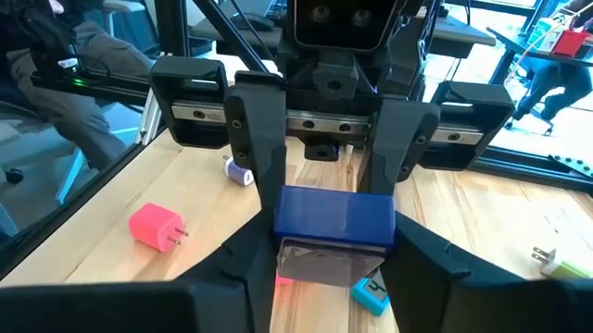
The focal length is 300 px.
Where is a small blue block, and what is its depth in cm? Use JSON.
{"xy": [367, 292], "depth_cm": 29.2}
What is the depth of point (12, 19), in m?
0.46
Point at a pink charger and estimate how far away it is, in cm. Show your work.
Pixel: (155, 222)
Opposite edges: (132, 214), (180, 238)
Span in pixels = sqrt((180 - 132)**2 + (238 - 214)**2) = 54 px
Real span ~ 5.3 cm
Distance = focal length * real span / span in pixels = 300 * 5.3 / 54 = 29.4 cm
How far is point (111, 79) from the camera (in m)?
0.56
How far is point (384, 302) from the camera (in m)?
0.29
